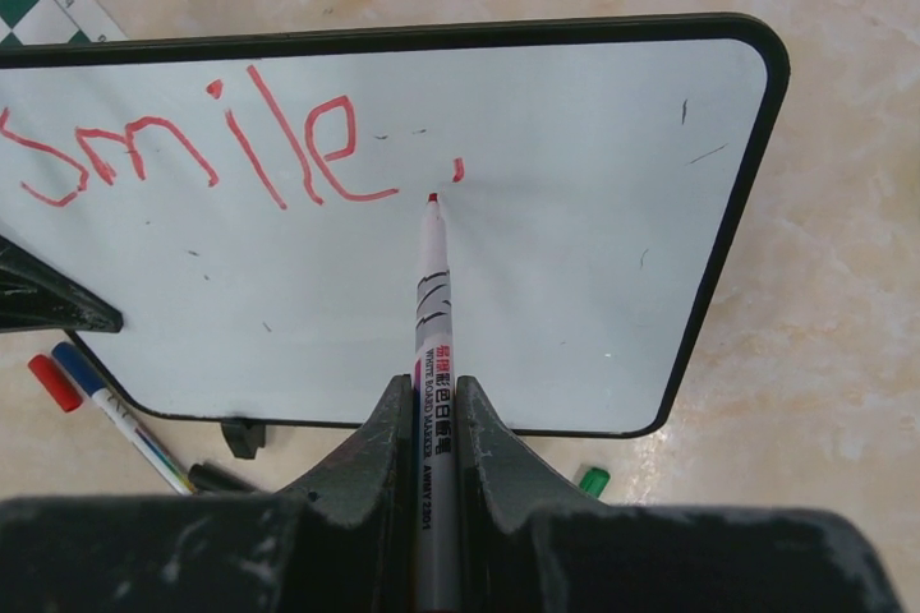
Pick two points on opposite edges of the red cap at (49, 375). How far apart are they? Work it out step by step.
True size ≈ 4.4 cm
Edge pixels: (34, 356), (76, 408)
Apparent size = √((76 − 34)² + (408 − 356)²) = 67 px
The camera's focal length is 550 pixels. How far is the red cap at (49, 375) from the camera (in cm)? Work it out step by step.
Depth = focal length × true size ÷ apparent size = 550 × 4.4 ÷ 67 = 36.1 cm
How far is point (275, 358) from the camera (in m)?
0.274
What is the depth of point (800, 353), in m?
0.300
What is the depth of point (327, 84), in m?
0.167
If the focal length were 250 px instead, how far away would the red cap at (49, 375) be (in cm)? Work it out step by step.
Depth = focal length × true size ÷ apparent size = 250 × 4.4 ÷ 67 = 16.4 cm
